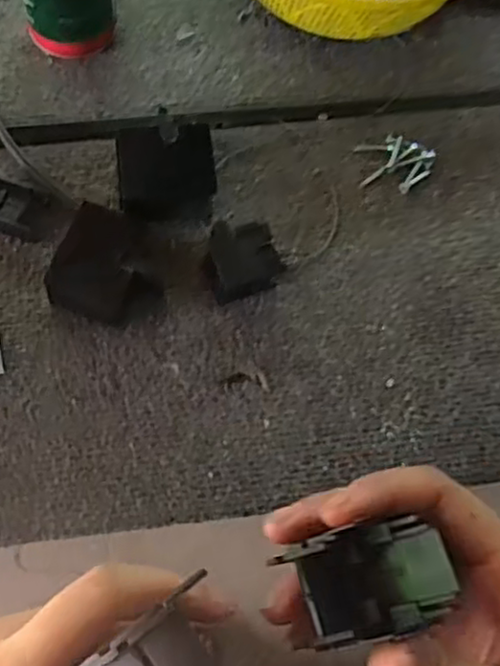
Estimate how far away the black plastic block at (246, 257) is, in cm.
43.3
